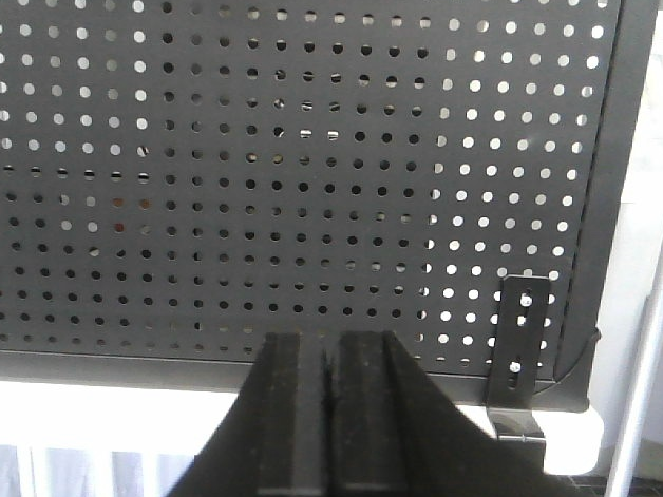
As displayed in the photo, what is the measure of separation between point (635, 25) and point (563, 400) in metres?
0.234

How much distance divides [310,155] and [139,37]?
0.379 feet

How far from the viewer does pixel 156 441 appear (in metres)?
0.330

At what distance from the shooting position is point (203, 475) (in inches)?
2.67

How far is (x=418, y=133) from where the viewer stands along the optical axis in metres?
0.304

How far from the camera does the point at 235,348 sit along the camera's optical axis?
0.345 metres

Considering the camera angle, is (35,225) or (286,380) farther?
(35,225)

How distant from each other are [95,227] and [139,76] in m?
0.096

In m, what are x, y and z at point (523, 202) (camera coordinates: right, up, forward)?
(0.115, 0.028, 0.316)

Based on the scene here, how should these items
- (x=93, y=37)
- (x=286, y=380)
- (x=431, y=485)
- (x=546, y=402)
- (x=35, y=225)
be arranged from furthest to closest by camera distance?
(x=546, y=402), (x=35, y=225), (x=93, y=37), (x=286, y=380), (x=431, y=485)

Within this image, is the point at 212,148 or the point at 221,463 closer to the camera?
the point at 221,463

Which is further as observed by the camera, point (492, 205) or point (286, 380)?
point (492, 205)

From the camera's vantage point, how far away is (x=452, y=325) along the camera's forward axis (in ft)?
1.116

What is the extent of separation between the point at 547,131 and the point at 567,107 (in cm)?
1.7

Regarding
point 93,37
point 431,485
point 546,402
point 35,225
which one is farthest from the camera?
point 546,402

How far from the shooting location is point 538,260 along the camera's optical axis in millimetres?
327

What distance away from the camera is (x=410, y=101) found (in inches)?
11.76

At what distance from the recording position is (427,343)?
0.344 meters

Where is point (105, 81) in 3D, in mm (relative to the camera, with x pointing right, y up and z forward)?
(-129, 95, 296)

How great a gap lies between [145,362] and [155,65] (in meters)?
0.189

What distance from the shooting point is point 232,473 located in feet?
0.224

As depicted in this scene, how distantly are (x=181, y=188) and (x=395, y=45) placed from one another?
150mm

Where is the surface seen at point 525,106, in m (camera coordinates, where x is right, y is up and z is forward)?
(0.111, 0.082, 0.299)
